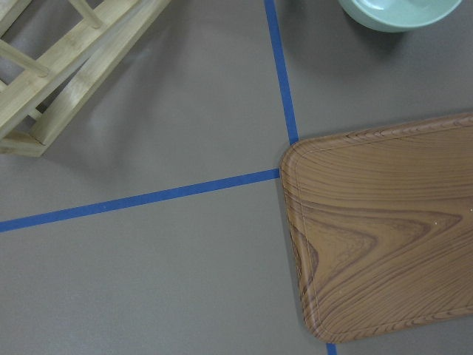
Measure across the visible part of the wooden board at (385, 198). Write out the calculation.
Real size: about 21.3 cm
Edges: (374, 129), (406, 327)
Size in the image = sqrt((406 - 374)^2 + (327 - 129)^2) = 201 px
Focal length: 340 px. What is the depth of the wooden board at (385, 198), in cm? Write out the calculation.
Depth = focal length * real size / size in the image = 340 * 21.3 / 201 = 36.0 cm
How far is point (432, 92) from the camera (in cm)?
37.0
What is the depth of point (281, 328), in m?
0.37
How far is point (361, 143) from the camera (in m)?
0.35
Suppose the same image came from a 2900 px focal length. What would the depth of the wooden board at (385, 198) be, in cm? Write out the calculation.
Depth = focal length * real size / size in the image = 2900 * 21.3 / 201 = 307.3 cm
